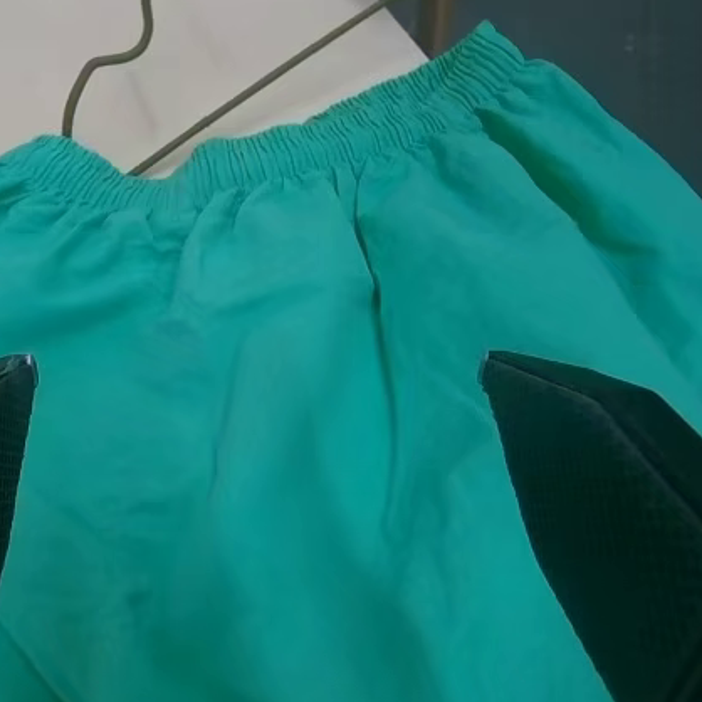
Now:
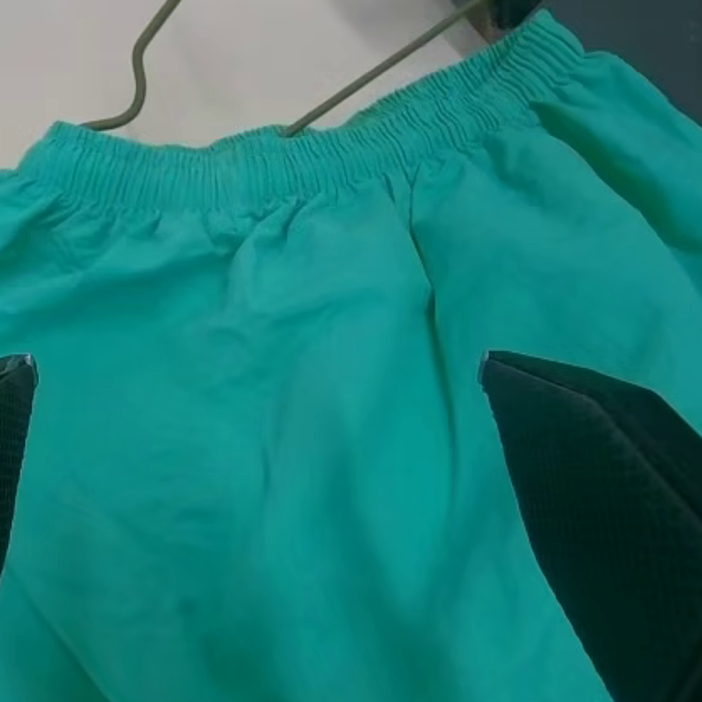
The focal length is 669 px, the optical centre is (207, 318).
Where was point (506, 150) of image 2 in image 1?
[448, 153]
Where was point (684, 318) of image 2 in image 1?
[607, 315]
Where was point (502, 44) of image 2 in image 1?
[449, 55]
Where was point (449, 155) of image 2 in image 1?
[394, 157]
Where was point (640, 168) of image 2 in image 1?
[572, 172]
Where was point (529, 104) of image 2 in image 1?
[473, 110]
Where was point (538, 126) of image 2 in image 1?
[480, 131]
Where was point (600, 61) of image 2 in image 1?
[538, 68]
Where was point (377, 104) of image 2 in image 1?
[329, 110]
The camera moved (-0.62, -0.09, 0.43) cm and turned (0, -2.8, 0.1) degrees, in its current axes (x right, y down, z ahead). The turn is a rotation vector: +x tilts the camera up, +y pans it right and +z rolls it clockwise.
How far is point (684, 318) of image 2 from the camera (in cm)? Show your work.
Match in image 1: (607, 315)
Lens distortion: too large to triangulate
Depth by eye ≈ 17.6 cm
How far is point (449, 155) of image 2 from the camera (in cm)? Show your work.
Match in image 1: (394, 157)
Lens distortion: small
Without the rotation = (394, 157) rotated by (0, 2.8, -0.1) degrees = (429, 154)
Parallax in x = 429 - 449 = -20 px
Pixels from centre = 429 - 207 = 222 px
Depth = (focal length · move right - pixels from centre · move ahead) / parallax = (669 · (-0.62) - 222 · 0.43) / (-20) = (-414.78 - 95.46) / (-20) = -510.24 / (-20) = 25.5 cm
